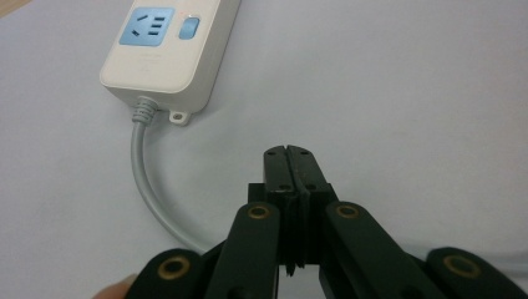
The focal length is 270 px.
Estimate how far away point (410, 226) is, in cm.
14.2
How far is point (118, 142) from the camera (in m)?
0.19
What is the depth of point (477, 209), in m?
0.14
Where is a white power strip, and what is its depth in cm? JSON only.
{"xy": [163, 47], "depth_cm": 17.8}
